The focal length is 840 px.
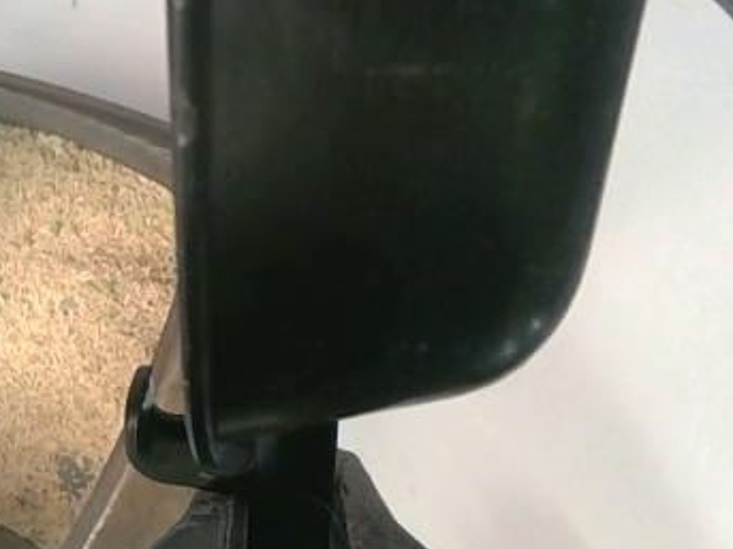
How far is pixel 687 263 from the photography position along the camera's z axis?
0.39m

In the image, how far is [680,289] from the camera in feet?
1.27

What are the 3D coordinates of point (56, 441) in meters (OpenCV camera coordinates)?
(-0.177, 0.095, 0.458)

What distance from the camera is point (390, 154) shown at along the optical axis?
0.07 m

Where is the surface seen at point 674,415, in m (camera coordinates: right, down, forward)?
(0.135, 0.063, 0.373)

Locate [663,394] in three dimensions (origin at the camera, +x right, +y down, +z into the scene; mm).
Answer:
(131, 54, 377)

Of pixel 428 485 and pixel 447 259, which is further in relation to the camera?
pixel 428 485

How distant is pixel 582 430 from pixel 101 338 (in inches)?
10.40

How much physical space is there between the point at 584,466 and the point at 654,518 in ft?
0.12

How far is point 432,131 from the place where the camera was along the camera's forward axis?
75 millimetres

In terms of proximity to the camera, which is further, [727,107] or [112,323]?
[112,323]

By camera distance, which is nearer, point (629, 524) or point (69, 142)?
point (629, 524)

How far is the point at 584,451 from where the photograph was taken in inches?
15.04

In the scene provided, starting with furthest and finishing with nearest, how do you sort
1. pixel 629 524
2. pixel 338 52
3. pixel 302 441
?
pixel 629 524 > pixel 302 441 > pixel 338 52

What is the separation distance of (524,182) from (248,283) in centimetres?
2.7

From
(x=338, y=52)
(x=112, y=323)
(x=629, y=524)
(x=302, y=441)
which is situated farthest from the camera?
(x=112, y=323)

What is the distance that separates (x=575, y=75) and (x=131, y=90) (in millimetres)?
498

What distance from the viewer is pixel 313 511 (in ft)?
0.35

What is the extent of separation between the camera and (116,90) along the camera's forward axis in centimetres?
54.0

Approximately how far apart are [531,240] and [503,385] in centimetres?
32.8

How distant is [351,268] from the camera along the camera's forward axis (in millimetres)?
79

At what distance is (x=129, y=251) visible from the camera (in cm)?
47.0

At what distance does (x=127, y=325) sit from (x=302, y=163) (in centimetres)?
40.8
